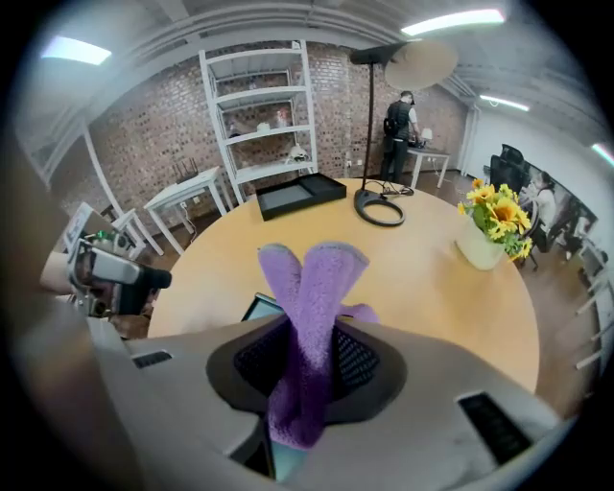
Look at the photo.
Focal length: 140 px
In this picture, how far from the camera is the upright cloth @ (313,288) (cm)? Say it as you would aloud. Nine centimetres.
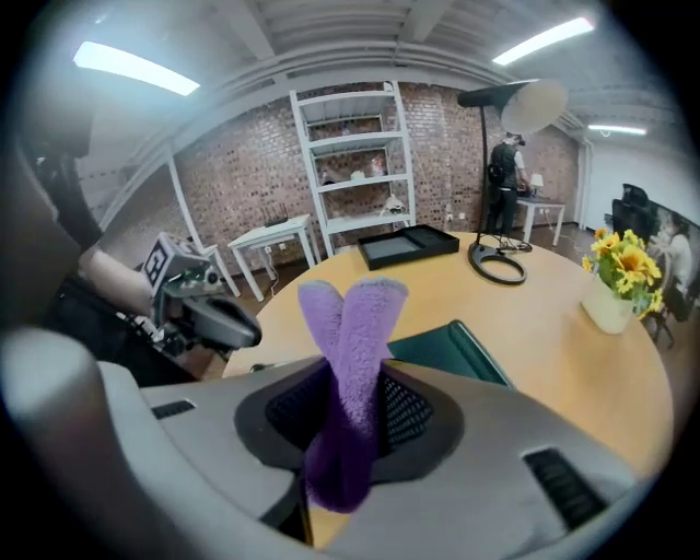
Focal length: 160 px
In this picture, how far from the camera is the tray @ (451,351) (cm)? Say it as you would aloud. Fifteen centimetres.
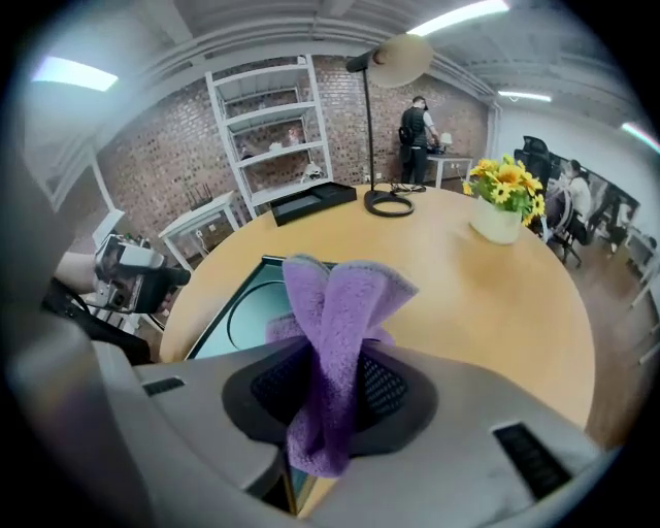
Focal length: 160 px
In this picture, how far from the camera is the spot at pixel (231,292) (cm)? Say it as you would aloud. Twenty-nine centimetres.
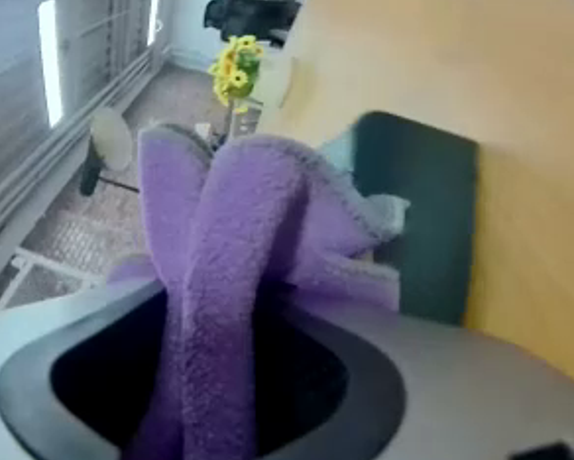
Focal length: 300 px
In this picture, how far from the camera is the spot at pixel (403,83) (cm)? Say it as you would aloud. Twenty-five centimetres.
